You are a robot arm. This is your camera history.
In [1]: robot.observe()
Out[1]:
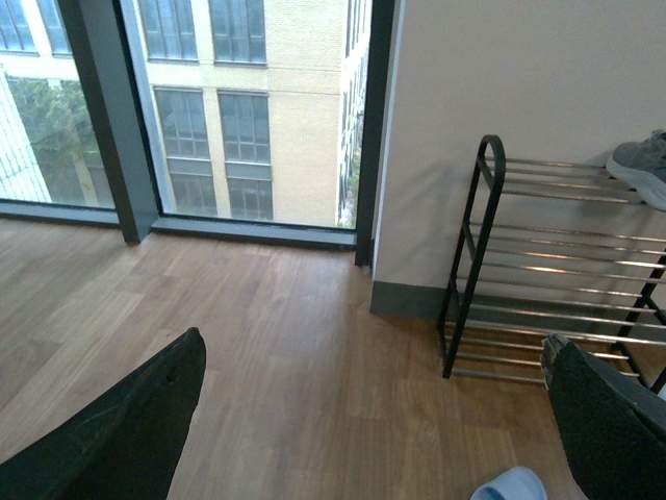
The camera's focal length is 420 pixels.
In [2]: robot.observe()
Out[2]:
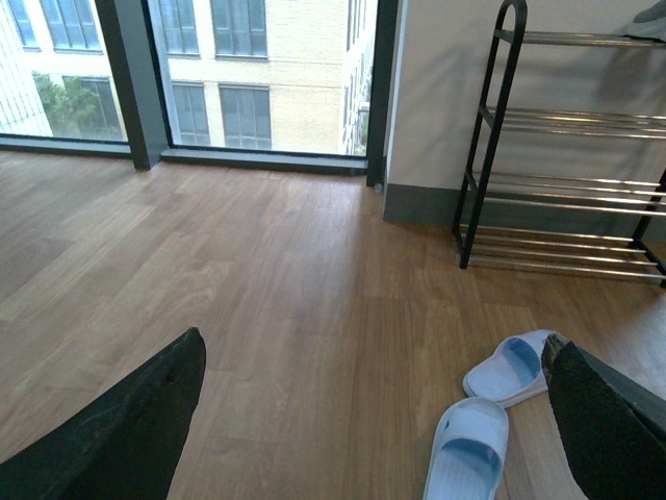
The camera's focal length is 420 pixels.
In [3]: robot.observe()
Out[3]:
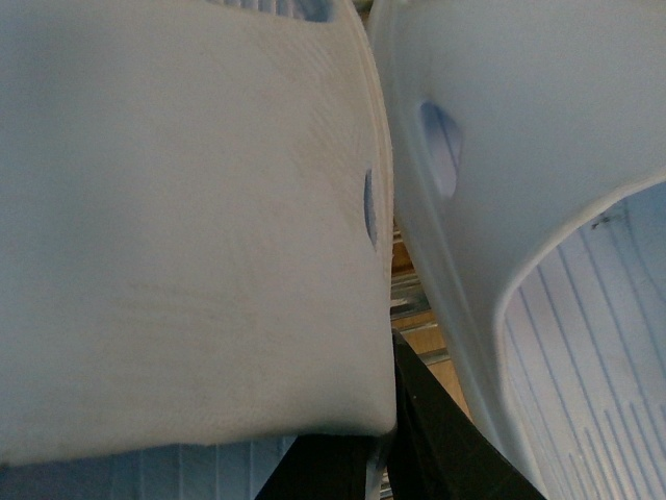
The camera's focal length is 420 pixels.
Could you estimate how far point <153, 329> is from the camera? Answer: Around 5.9 cm
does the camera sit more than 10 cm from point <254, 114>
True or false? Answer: False
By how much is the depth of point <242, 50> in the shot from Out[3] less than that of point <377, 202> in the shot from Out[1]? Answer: 108.4 cm
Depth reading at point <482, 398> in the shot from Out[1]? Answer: Around 88.5 cm
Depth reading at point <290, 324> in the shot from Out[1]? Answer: Around 107.3 cm
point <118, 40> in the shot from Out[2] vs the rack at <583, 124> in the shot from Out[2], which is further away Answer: Point <118, 40> in the shot from Out[2]
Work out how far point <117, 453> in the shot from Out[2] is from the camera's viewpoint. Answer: Around 6.6 cm
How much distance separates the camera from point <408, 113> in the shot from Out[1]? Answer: Around 80.8 cm
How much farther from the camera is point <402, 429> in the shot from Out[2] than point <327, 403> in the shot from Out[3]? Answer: 59.4 cm
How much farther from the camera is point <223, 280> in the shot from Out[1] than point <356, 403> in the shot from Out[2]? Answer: 53.6 cm
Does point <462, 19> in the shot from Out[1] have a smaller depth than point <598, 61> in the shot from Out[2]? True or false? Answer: True
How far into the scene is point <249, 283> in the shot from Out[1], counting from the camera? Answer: Around 122.2 cm
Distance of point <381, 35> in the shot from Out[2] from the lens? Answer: Around 123.7 cm
